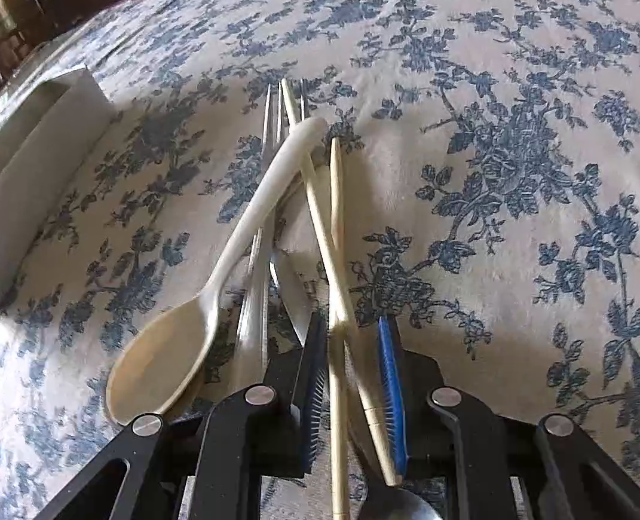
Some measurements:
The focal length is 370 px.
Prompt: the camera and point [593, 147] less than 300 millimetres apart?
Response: yes

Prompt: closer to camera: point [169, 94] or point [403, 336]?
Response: point [403, 336]

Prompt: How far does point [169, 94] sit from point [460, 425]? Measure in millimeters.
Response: 296 millimetres

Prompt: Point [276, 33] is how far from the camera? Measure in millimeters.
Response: 273 millimetres

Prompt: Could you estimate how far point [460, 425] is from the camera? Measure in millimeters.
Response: 66 millimetres

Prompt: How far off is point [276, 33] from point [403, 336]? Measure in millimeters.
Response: 274 millimetres

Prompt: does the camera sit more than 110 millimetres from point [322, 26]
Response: yes

